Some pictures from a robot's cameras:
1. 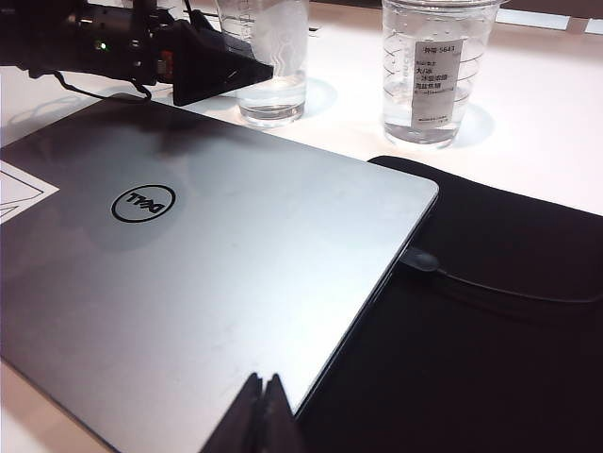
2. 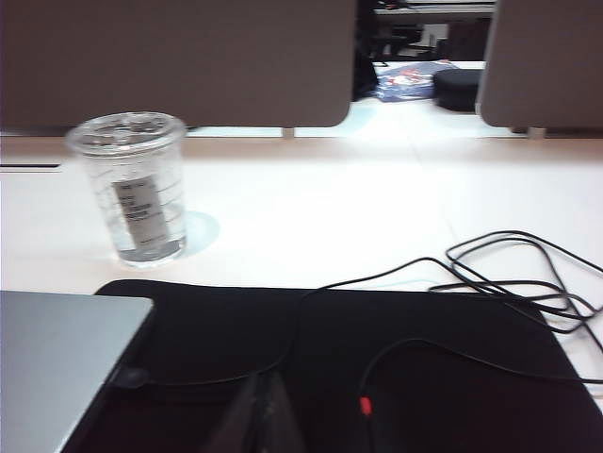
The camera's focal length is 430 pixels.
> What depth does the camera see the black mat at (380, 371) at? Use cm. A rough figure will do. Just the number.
28
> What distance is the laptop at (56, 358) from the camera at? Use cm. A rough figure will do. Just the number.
27
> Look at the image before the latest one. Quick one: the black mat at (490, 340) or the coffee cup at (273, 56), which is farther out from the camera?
coffee cup
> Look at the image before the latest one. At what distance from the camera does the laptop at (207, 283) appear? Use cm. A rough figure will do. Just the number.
23
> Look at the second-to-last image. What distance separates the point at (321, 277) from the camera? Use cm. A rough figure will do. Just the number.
23
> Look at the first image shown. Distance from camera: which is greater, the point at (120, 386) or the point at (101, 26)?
point at (101, 26)
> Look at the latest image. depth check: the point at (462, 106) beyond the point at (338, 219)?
Yes.
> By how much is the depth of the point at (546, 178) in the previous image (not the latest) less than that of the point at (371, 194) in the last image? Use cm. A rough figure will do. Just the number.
20
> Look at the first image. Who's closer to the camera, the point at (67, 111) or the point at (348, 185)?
point at (348, 185)
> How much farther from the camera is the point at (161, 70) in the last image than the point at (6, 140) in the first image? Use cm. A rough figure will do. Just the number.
28
